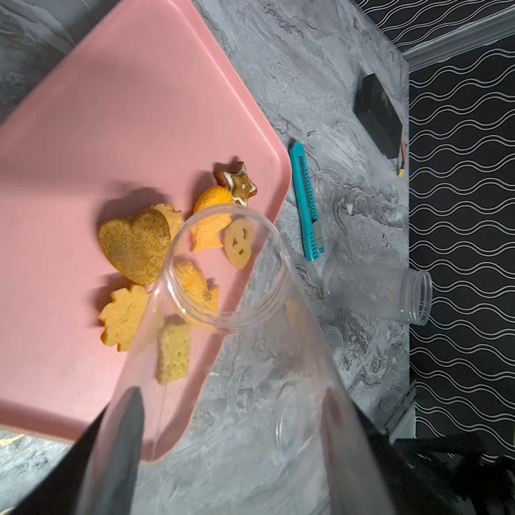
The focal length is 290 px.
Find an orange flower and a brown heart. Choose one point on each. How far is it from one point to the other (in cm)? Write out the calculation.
Orange flower: at (126, 318), depth ≈ 20.6 cm
Brown heart: at (136, 251), depth ≈ 20.3 cm
Gap across the image ≈ 4.6 cm
Depth gap = 20.6 - 20.3 = 0.3 cm
Distance = sqrt(gap across the image^2 + depth gap^2) = sqrt(4.6^2 + 0.3^2) = 4.6 cm
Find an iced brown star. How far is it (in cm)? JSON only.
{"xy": [238, 182], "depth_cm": 27.2}
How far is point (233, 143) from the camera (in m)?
0.289
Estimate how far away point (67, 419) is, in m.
0.191
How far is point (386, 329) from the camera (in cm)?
57.8
